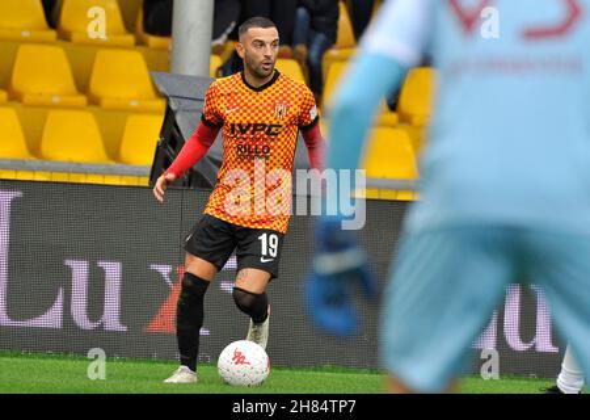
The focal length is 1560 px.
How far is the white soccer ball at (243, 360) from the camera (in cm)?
891.4
